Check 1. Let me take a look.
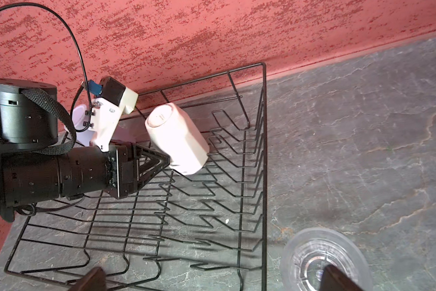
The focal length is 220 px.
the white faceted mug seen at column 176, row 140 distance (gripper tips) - 27.4 cm
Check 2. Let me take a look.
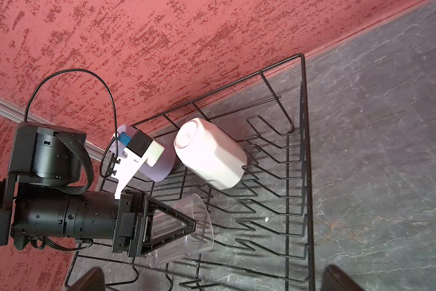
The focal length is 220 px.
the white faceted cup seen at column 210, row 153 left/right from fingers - 0.4 cm to the right
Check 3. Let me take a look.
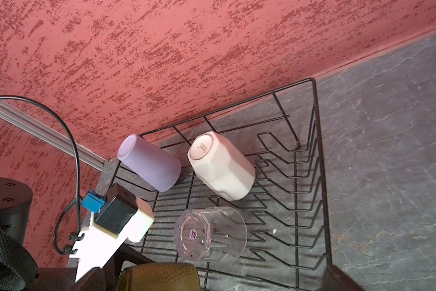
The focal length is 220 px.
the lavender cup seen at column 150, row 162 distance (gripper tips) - 40.3 cm
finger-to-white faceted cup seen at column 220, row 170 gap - 25.2 cm
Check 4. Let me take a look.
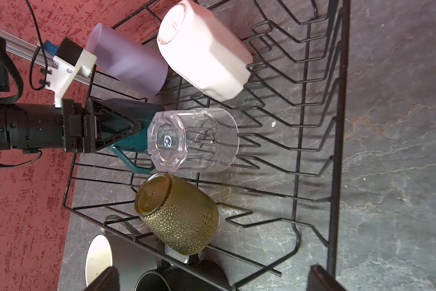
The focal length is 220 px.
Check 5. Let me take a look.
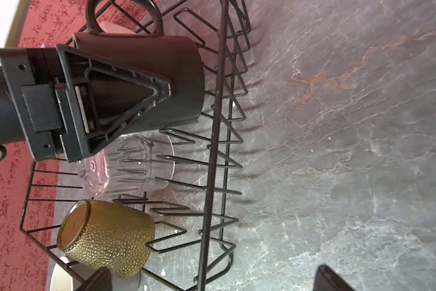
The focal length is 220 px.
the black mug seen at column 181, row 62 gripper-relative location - 2.1 cm to the left, 6.7 cm up, 13.6 cm forward
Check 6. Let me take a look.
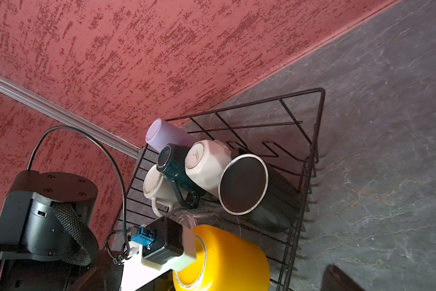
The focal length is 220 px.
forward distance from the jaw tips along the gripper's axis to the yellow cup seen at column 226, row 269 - 9.1 cm
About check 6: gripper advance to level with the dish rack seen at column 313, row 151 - 16.4 cm
